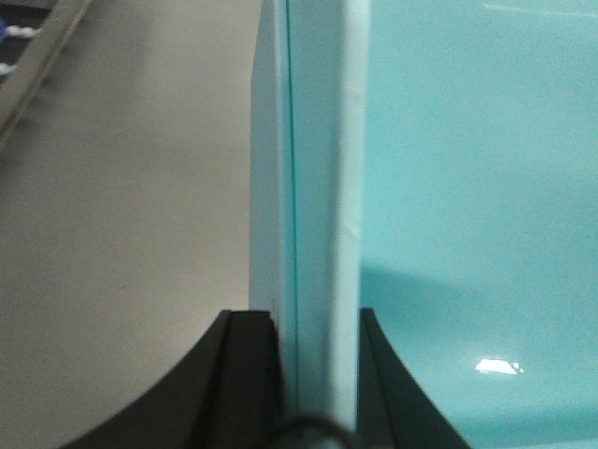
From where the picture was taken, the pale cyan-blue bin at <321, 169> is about 0.081 metres away.
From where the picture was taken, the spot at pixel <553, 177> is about 0.187 metres away.
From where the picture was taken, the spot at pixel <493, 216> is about 0.179 metres away.
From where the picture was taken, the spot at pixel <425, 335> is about 0.172 metres away.
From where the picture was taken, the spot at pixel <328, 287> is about 0.074 metres away.
